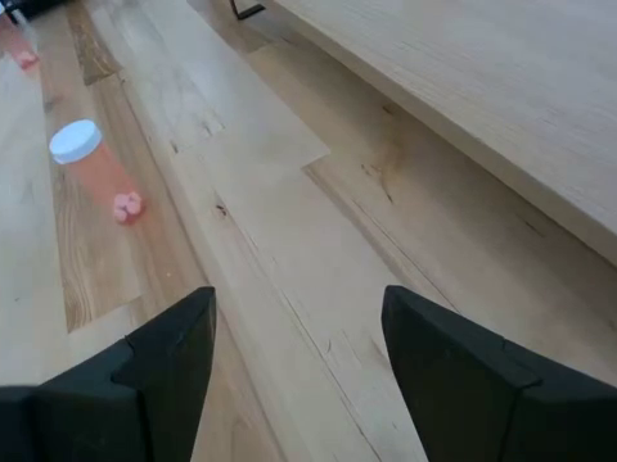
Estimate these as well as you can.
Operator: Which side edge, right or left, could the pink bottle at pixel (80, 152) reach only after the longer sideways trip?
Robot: Right.
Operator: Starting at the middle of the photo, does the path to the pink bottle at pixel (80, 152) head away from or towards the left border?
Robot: Towards.
